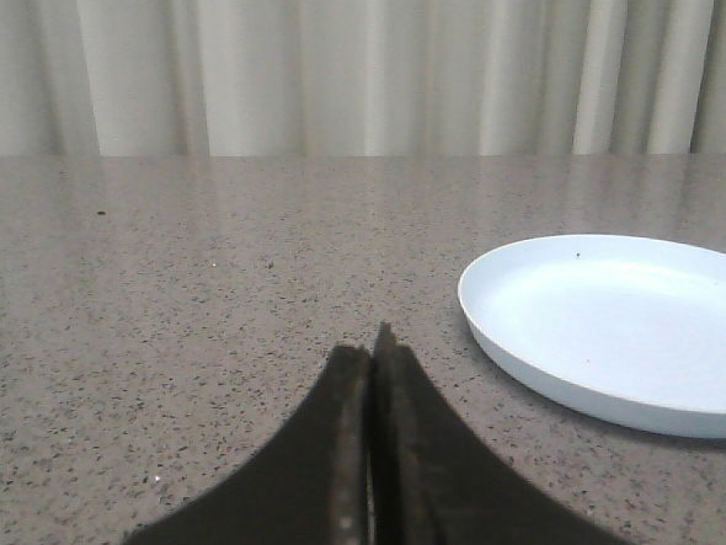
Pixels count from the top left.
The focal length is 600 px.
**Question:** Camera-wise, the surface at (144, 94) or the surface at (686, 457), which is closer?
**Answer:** the surface at (686, 457)

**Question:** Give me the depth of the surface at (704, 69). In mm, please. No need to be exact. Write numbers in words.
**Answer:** six hundred sixty-nine millimetres

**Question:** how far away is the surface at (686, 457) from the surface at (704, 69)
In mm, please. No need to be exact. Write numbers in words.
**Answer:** five hundred ninety-one millimetres

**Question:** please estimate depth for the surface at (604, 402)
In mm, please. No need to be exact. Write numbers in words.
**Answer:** two hundred thirty-eight millimetres

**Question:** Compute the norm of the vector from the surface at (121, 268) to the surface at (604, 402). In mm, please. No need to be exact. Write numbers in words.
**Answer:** three hundred seven millimetres

